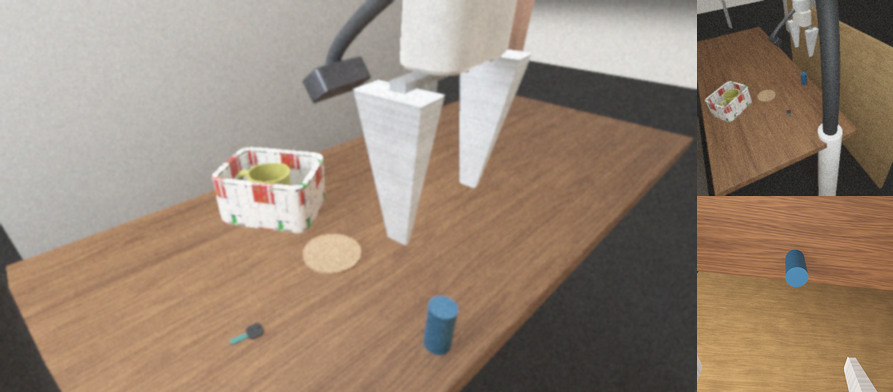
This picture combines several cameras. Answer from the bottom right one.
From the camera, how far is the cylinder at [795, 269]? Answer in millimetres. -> roughly 230mm
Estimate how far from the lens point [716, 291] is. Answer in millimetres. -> roughly 684mm
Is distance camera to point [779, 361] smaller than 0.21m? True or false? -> false
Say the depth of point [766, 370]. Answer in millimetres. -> roughly 451mm
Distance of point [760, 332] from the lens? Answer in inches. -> roughly 21.6in
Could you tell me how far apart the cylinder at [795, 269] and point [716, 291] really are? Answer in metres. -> roughly 0.552m
